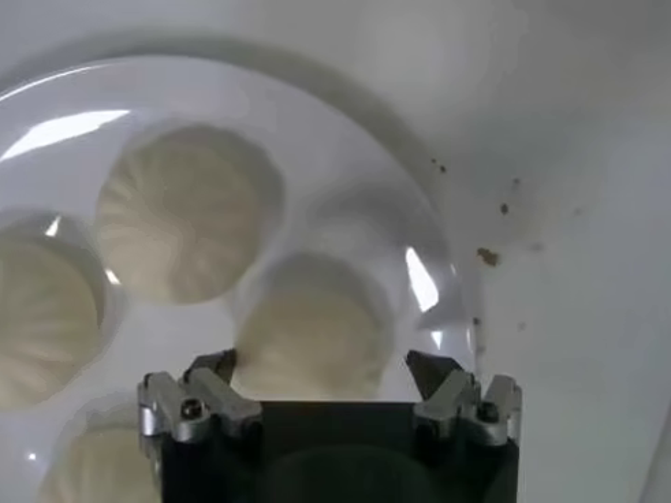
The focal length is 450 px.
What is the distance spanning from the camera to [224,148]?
0.755 ft

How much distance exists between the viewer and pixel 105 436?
0.228m

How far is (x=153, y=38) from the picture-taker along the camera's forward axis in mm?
231

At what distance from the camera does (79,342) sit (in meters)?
0.209

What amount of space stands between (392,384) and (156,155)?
0.609 ft

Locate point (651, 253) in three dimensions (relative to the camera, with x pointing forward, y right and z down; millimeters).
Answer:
(293, 194, 1)

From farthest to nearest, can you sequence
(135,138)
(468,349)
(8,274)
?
(468,349) → (135,138) → (8,274)

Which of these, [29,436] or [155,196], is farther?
[29,436]

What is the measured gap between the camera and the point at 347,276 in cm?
25.3

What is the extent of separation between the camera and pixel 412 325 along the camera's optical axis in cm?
26.0

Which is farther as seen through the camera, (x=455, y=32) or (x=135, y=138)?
(x=455, y=32)

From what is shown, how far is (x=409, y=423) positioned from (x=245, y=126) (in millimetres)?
158

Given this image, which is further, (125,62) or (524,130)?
(524,130)

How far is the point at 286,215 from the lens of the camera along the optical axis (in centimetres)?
24.4

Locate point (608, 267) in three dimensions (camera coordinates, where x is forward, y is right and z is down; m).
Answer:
(0.289, 0.167, 0.010)

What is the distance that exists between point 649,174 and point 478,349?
0.489 feet

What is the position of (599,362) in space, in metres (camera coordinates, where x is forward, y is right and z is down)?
(0.293, 0.164, 0.070)

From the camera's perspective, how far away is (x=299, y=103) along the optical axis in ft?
0.738

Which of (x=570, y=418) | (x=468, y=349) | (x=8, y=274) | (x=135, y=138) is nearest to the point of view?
(x=8, y=274)

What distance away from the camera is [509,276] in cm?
27.7

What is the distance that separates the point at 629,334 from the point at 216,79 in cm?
28.7

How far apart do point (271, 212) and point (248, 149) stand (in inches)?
1.37

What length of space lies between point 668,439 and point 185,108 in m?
0.357
